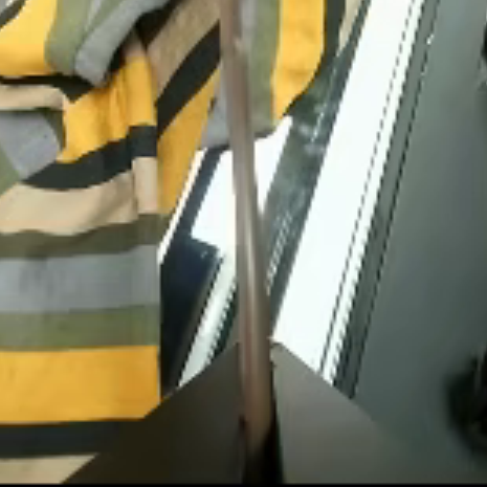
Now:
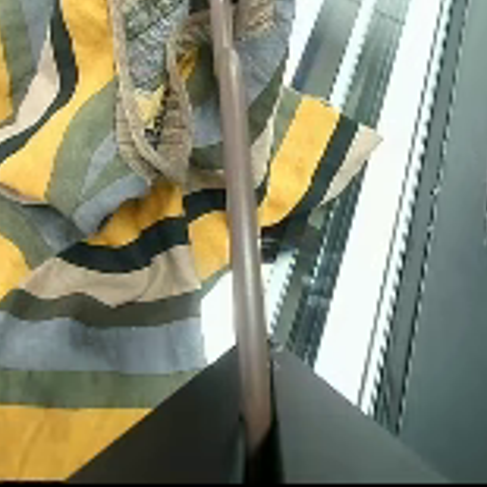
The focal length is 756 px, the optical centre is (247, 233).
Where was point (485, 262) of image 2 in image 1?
[477, 106]
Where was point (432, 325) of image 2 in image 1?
[422, 165]
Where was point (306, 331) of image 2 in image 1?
[300, 173]
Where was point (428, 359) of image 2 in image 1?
[418, 196]
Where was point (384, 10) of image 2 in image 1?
out of view
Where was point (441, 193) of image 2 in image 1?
[434, 41]
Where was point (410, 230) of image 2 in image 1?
[403, 79]
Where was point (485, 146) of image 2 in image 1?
out of view
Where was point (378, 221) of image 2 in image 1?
[372, 71]
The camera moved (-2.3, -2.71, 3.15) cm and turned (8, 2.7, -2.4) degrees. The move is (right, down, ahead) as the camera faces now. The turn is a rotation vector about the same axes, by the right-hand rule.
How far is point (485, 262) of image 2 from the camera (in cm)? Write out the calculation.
Same point in image 1: (477, 106)
Lens distortion: small
With the camera's turn undone = (477, 106) rotated by (-8, -2.7, 2.4) degrees = (439, 222)
Disparity in x = 439 − 485 = -46 px
Pixels from centre = 439 − 247 = 192 px
Depth = (focal length × move right − pixels from centre × move ahead) / disparity = (756 × (-2.3) − 192 × 3.15) / (-46) = (-1738.8 − 604.8) / (-46) = -2343.6 / (-46) = 50.9 cm
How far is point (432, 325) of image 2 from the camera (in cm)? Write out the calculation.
Same point in image 1: (422, 165)
Lens distortion: small
With the camera's turn undone = (422, 165) rotated by (-8, -2.7, 2.4) degrees = (385, 277)
Disparity in y = 277 − 325 = -48 px
Pixels from centre = 277 − 233 = 44 px
Depth = (focal length × move down − pixels from centre × move ahead) / disparity = (756 × (-2.71) − 44 × 3.15) / (-48) = (-2048.76 − 138.6) / (-48) = -2187.36 / (-48) = 45.6 cm
